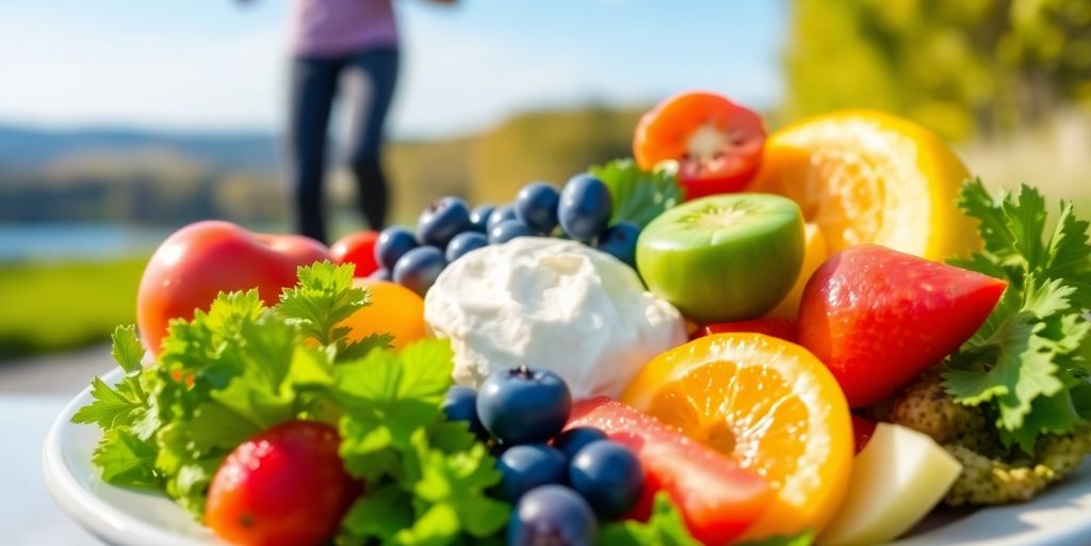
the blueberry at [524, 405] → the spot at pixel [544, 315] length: 2.7 inches
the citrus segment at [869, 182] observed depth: 20.0 inches
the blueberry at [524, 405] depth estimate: 14.3 inches
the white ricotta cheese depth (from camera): 16.9 inches
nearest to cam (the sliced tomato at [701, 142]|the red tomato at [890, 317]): the red tomato
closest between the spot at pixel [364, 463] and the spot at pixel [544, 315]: the spot at pixel [364, 463]
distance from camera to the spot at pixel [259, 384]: 14.2 inches
